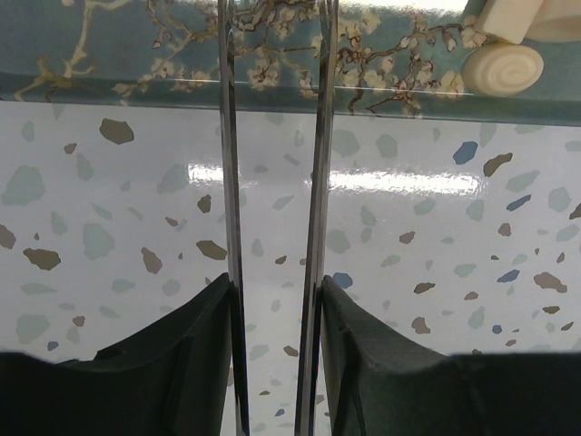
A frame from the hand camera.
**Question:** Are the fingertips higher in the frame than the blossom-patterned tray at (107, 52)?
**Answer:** no

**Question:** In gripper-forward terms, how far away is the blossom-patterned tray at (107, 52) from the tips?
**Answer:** 4.1 in

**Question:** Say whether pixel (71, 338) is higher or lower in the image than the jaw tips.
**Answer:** lower

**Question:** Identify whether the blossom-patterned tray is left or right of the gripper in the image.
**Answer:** left

